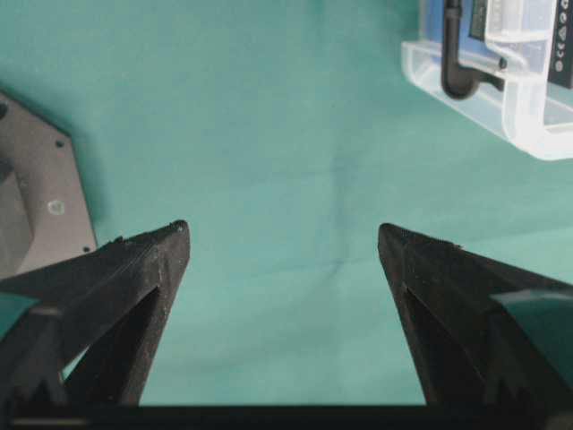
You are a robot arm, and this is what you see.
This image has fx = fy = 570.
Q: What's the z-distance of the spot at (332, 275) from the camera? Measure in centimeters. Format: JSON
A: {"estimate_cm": 47.7}
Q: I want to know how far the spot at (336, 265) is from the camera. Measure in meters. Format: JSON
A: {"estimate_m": 0.474}
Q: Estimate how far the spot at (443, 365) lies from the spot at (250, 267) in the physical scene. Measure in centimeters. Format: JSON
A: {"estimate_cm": 33.8}
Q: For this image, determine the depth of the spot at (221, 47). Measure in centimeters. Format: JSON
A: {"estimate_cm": 38.7}
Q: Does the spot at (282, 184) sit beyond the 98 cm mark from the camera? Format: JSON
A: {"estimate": false}
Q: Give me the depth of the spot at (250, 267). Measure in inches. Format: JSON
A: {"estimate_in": 18.1}
